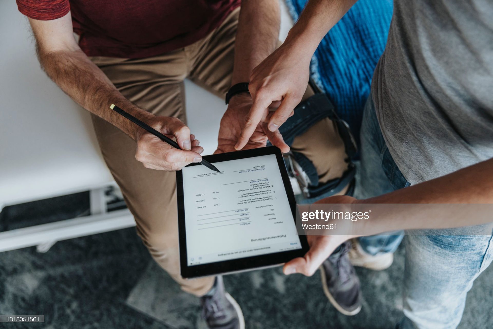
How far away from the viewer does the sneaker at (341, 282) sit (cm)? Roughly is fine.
Roughly 103 centimeters
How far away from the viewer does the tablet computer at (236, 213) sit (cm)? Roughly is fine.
Roughly 67 centimeters
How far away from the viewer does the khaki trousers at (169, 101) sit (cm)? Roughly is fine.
Roughly 93 centimeters
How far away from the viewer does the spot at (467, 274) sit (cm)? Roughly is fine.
Roughly 70 centimeters
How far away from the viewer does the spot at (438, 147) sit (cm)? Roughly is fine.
Roughly 62 centimeters
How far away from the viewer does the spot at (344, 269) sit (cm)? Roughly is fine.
Roughly 104 centimeters
